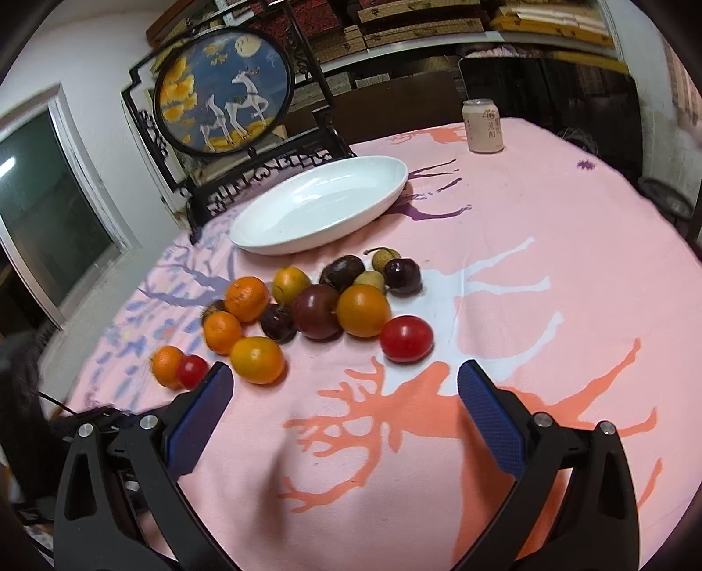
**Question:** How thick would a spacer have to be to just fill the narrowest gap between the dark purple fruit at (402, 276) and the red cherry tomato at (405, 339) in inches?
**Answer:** around 1.6 in

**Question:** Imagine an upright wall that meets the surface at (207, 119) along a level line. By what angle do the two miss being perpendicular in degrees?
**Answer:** around 89°

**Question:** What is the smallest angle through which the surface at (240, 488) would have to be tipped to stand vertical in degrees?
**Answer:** around 90°

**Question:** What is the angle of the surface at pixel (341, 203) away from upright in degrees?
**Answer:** around 88°

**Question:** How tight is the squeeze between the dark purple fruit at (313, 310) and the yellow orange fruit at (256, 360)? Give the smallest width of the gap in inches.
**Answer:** around 0.8 in

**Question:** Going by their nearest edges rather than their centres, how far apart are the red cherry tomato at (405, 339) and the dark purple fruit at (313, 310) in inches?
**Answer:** around 1.5 in

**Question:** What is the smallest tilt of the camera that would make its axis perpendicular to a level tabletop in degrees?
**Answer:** around 51°

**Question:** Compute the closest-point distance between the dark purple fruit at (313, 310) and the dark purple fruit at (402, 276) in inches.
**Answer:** around 1.5 in

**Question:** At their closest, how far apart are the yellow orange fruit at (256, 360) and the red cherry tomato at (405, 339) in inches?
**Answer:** around 2.7 in

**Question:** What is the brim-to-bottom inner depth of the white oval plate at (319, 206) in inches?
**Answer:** around 1.3 in

